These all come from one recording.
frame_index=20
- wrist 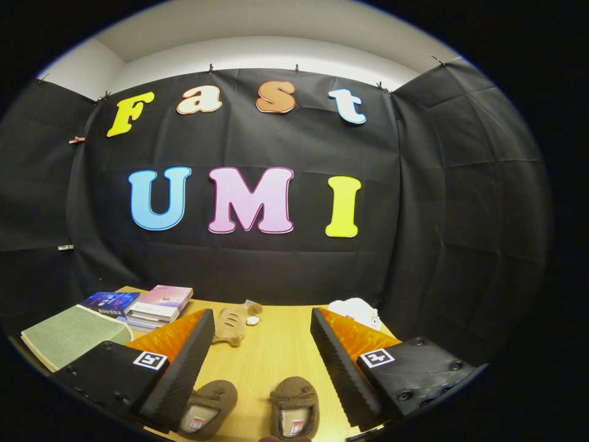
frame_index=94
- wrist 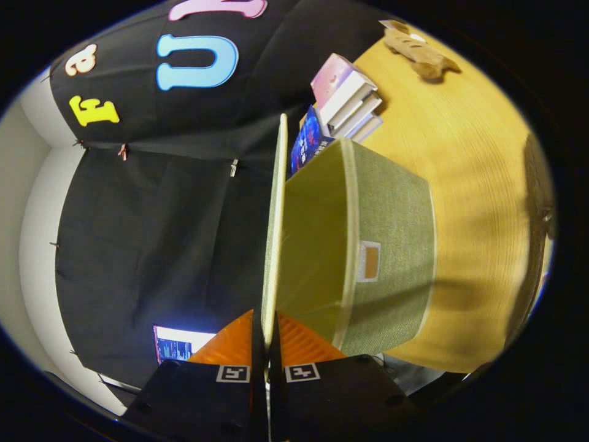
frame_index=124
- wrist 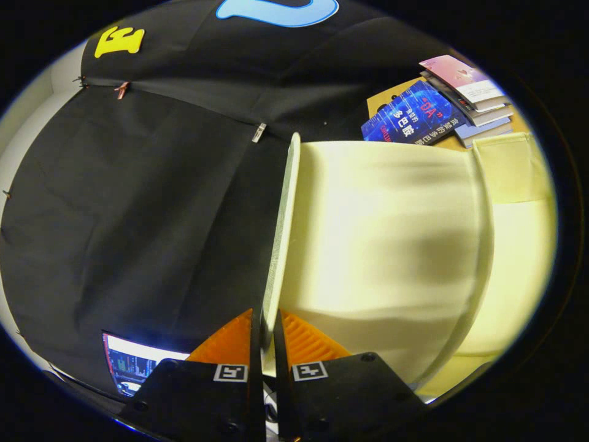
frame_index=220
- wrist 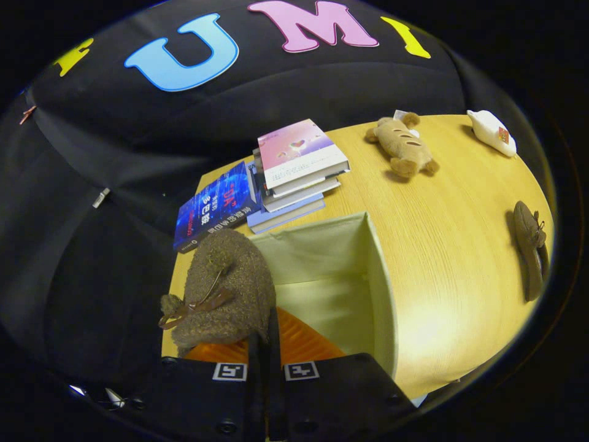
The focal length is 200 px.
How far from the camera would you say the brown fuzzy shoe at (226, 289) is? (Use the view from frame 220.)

118 mm

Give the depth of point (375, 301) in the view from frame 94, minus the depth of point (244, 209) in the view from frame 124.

-490 mm

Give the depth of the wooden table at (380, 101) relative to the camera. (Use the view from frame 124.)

499 mm

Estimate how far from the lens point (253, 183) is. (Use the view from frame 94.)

999 mm

